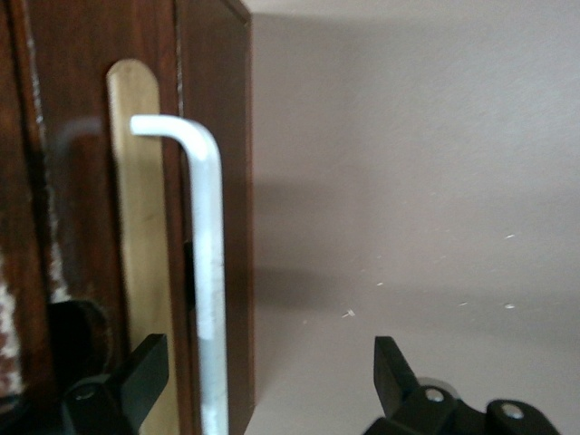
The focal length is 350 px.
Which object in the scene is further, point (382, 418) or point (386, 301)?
point (386, 301)

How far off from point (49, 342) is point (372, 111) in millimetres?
237

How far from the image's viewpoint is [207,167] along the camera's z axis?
13.8cm

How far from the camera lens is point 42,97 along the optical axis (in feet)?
0.343

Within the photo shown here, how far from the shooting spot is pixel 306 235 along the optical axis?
0.951ft

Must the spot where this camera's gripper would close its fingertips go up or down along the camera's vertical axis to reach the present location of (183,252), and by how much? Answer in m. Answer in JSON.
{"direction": "up", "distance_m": 0.046}

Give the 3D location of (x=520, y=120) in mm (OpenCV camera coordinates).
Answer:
(159, -71, 242)

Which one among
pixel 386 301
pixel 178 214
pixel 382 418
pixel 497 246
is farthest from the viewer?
pixel 386 301

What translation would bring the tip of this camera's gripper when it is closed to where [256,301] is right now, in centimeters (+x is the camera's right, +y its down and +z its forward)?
(-2.2, 0.8, 14.6)

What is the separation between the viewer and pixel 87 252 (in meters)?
0.125

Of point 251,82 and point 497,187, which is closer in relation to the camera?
point 497,187

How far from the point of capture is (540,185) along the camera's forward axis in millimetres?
248

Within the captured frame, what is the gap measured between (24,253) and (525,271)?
0.982ft

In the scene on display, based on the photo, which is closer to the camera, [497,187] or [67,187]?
[67,187]

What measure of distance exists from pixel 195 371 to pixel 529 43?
0.296m

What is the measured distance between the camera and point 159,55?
15.7 centimetres

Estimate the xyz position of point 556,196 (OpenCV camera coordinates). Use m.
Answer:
(0.187, -0.018, 0.247)

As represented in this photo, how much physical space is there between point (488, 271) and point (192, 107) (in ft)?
0.784

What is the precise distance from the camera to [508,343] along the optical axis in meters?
0.273

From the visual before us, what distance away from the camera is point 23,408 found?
9.7 centimetres

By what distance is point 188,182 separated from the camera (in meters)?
0.182

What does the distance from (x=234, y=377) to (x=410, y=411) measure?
0.666ft

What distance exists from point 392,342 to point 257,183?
0.183 metres

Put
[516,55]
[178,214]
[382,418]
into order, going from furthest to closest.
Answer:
[516,55]
[178,214]
[382,418]

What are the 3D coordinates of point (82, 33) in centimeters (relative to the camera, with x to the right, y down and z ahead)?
(-7.1, -6.3, 11.8)

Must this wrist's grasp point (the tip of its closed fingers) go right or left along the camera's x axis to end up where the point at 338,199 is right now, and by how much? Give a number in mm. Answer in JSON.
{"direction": "right", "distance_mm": 47}

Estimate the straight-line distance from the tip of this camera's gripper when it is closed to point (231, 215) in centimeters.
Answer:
11.5
